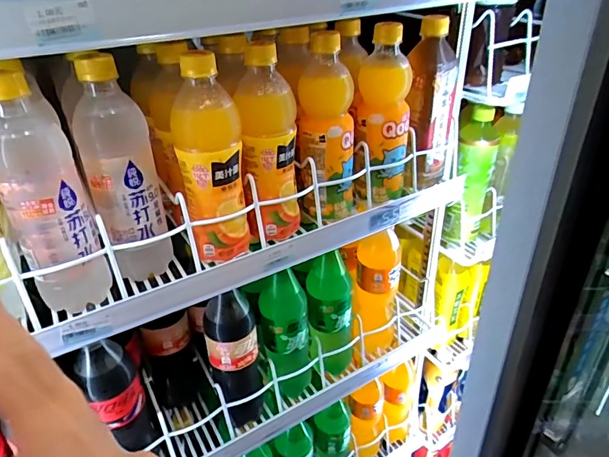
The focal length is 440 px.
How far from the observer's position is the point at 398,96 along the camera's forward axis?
1.643 ft

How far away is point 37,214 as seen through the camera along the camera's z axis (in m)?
0.350

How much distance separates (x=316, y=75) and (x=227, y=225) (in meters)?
0.184

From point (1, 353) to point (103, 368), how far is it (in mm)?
238

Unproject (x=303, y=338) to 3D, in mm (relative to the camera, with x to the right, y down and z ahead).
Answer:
(-2, 144, 581)

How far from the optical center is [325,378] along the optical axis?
648 mm

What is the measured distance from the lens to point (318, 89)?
1.553 ft

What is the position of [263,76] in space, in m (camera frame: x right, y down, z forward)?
(-0.039, -0.145, 0.421)

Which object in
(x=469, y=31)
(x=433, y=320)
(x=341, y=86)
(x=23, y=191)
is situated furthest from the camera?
(x=433, y=320)

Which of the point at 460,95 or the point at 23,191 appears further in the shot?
the point at 460,95

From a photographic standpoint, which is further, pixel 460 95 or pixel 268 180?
pixel 460 95

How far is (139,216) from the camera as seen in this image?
1.346 ft

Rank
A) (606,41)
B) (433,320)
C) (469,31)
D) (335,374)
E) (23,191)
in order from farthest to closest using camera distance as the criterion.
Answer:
(433,320) > (335,374) > (469,31) > (606,41) > (23,191)

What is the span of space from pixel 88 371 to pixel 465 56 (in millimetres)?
562

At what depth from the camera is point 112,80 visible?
0.368 m

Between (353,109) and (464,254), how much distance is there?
1.082 ft

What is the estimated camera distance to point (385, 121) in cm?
50.4

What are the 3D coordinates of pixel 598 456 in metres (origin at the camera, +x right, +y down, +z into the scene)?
(0.657, 0.510, 0.988)

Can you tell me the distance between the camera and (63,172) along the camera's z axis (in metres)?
0.362

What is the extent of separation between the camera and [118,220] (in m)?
0.407

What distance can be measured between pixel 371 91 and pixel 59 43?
32.5 centimetres

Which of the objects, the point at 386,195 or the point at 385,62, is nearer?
the point at 385,62

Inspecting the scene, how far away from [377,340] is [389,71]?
40.7 centimetres
